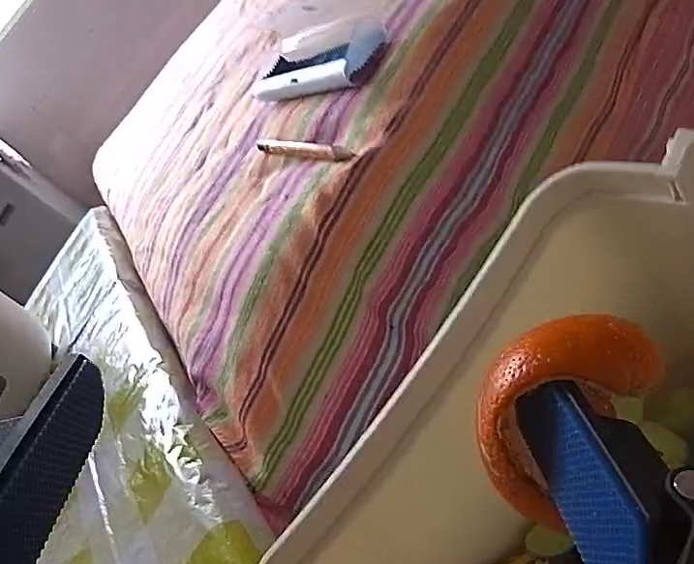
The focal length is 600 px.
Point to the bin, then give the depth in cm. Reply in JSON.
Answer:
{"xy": [690, 270], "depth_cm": 20.0}

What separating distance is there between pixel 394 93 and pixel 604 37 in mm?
173

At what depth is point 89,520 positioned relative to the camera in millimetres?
355

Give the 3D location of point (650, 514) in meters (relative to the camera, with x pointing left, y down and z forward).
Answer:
(-0.041, 0.032, 0.069)

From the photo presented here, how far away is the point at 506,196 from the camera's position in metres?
0.36

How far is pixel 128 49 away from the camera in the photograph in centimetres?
248.5

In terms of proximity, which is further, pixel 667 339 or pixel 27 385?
pixel 27 385

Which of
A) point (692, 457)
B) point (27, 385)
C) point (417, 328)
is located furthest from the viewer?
point (27, 385)

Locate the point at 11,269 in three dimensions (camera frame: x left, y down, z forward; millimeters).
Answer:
(1249, -19, 1980)

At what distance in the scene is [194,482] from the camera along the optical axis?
294mm

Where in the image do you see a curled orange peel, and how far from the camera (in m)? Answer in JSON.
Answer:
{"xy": [574, 369], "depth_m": 0.104}

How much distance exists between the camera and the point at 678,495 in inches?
2.72

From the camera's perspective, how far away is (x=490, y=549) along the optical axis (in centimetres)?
24.3

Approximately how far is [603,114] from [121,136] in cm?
117.7

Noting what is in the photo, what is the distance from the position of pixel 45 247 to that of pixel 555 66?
209.8cm

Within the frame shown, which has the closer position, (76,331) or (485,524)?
(485,524)

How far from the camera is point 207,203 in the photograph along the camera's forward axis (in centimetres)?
50.5

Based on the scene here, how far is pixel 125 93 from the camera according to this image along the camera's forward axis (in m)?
2.53

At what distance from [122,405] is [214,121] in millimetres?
381
